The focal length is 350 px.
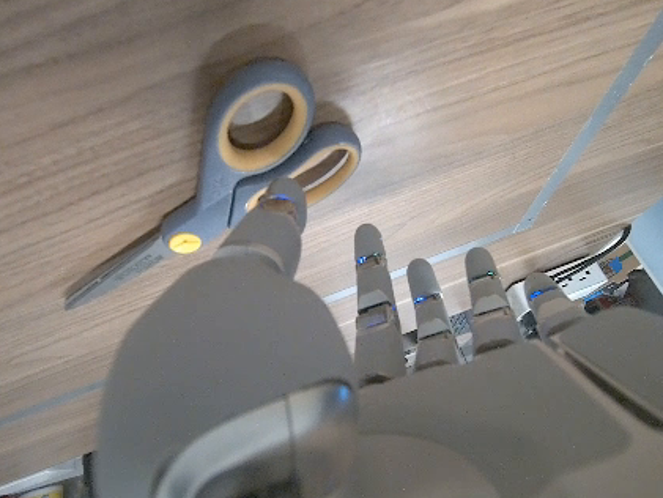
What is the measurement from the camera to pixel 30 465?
1.739 ft

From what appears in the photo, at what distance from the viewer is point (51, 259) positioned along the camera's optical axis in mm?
197

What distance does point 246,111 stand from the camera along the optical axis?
0.162m

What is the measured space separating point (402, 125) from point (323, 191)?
56 mm

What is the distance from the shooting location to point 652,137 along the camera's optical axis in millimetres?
307

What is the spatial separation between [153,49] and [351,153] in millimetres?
97

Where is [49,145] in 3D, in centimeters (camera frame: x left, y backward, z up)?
(11.5, -14.8, 3.8)

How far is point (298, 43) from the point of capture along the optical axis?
147 millimetres

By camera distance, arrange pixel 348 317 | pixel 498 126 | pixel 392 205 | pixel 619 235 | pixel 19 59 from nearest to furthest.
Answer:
pixel 19 59 < pixel 498 126 < pixel 392 205 < pixel 348 317 < pixel 619 235

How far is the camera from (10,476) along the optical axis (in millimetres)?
545

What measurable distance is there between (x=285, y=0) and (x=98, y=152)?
0.098m

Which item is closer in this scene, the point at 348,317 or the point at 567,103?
the point at 567,103

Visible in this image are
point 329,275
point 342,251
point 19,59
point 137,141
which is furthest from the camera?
point 329,275

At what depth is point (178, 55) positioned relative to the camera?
0.447ft

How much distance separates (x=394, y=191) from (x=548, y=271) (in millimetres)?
433

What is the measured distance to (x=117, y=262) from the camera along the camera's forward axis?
210mm

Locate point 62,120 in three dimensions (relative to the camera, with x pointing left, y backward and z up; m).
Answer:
(0.104, -0.141, 0.045)

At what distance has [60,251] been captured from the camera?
7.66 inches

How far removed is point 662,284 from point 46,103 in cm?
169.6

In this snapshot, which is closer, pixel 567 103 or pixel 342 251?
pixel 567 103

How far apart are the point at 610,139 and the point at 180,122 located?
320 millimetres

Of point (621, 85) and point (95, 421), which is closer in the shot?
point (621, 85)

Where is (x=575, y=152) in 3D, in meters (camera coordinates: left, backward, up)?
(-0.198, -0.285, 0.071)
